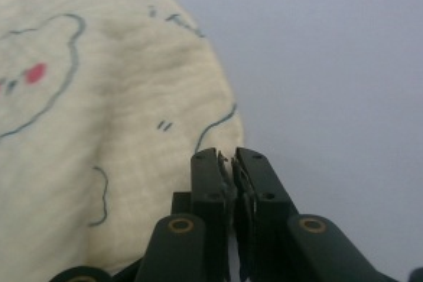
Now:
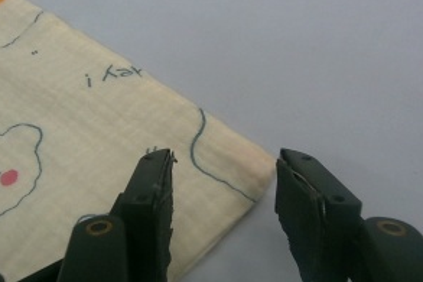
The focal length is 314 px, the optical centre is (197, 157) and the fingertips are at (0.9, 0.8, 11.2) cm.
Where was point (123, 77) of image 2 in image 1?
[186, 31]
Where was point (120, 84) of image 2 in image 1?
[181, 36]
